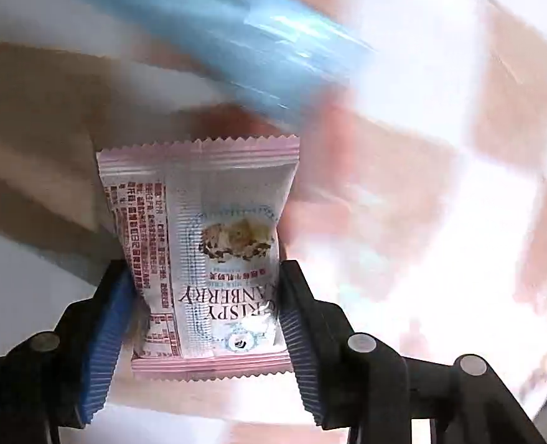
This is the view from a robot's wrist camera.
Question: the spot at pixel (223,415) or the spot at pixel (11,2) nearer to camera
Answer: The spot at pixel (11,2).

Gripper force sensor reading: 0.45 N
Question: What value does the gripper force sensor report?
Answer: 0.45 N

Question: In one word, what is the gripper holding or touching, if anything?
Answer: Packet

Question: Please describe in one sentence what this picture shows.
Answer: A small pink-and-white snack packet is positioned between two black gripper fingers above a blurred surface patterned in white and reddish-brown, with a blurred light-blue object near the top.

Question: The spot at pixel (17,172) to the pink-and-white cranberry crisp packet at pixel (210,236), how far?
Answer: 6.9 centimeters.

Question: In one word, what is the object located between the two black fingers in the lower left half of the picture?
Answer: Packet

Question: how far away is the pink-and-white cranberry crisp packet at pixel (210,236) from the camera in this shot
Answer: 9.9 centimeters.

